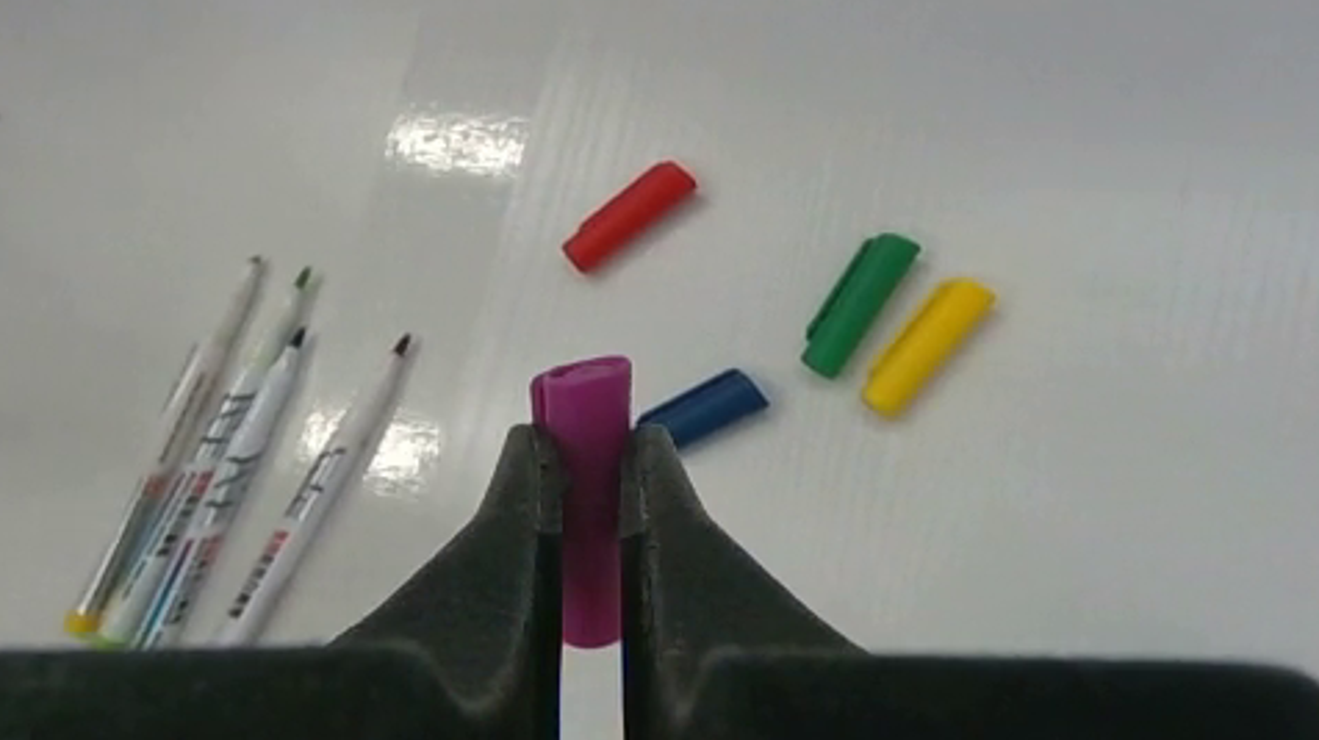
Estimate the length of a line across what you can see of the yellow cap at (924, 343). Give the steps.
True size ≈ 4.1 cm
Edges: (873, 406), (976, 283)
Size in pixels = √((976 - 873)² + (406 - 283)²) = 160 px
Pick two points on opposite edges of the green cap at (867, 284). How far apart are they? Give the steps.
True size ≈ 4.1 cm
Edges: (812, 369), (898, 237)
Size in pixels = √((898 - 812)² + (369 - 237)²) = 158 px
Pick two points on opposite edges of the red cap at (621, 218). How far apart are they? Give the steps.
True size ≈ 4.1 cm
Edges: (569, 259), (685, 170)
Size in pixels = √((685 - 569)² + (259 - 170)²) = 146 px
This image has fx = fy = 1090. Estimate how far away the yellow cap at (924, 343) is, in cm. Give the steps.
Depth = focal length · true size / size in pixels = 1090 · 4.1 / 160 = 27.9 cm
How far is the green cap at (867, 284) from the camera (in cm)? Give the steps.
Depth = focal length · true size / size in pixels = 1090 · 4.1 / 158 = 28.3 cm
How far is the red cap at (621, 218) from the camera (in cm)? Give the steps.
Depth = focal length · true size / size in pixels = 1090 · 4.1 / 146 = 30.6 cm
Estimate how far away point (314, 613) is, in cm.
31.9
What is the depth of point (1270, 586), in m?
0.251
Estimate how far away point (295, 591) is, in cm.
32.3
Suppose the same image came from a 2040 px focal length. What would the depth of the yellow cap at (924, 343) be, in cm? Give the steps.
Depth = focal length · true size / size in pixels = 2040 · 4.1 / 160 = 52.3 cm
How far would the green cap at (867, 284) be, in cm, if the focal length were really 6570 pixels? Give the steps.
Depth = focal length · true size / size in pixels = 6570 · 4.1 / 158 = 170.5 cm
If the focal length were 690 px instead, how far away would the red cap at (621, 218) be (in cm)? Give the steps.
Depth = focal length · true size / size in pixels = 690 · 4.1 / 146 = 19.4 cm
